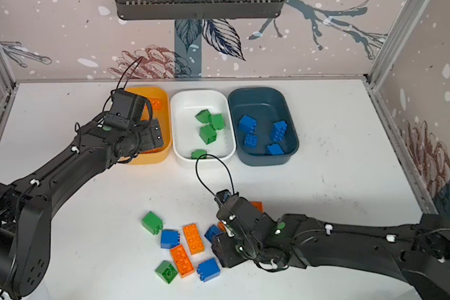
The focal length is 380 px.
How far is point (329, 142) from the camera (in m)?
1.083
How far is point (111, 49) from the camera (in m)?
1.192
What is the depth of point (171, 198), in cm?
96.8
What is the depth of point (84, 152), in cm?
60.3
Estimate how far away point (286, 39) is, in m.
1.172
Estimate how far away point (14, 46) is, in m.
1.177
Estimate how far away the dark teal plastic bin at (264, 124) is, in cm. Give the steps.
Physical size ≈ 17.0 cm
Opposite edges: (233, 130), (294, 119)
Size in the image = √((294 - 233)² + (130 - 119)²) = 62 px
Depth = focal length × physical size / size in the image = 380 × 17.0 / 62 = 104.2 cm
